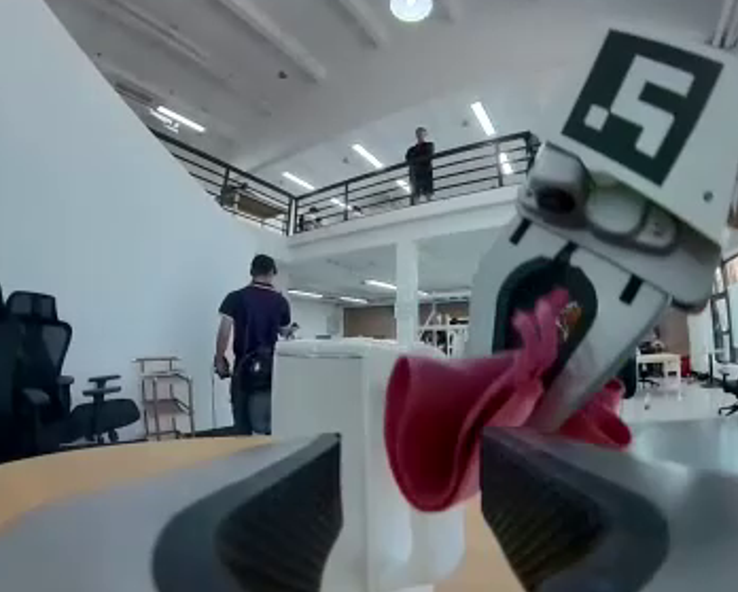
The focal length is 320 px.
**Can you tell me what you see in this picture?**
A white gripper holds a crumpled red cloth over a table beside a white object, in a large white room with a railed upper level and people in the background.

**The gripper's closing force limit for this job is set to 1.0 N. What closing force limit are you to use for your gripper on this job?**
The closing force limit is 1.0 N.

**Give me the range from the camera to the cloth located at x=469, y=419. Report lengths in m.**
I'd say 0.12 m.

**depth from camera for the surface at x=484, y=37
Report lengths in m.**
Roughly 3.91 m.

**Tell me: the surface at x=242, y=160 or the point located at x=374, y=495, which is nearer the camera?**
The point located at x=374, y=495 sits closer.

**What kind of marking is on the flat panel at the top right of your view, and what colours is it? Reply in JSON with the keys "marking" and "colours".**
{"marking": "square fiducial-style tag", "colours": ["black", "white"]}

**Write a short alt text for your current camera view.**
A robot gripper holding a red cloth in a bright two-level workspace.

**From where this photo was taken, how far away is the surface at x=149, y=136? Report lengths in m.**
Estimated at 2.49 m.

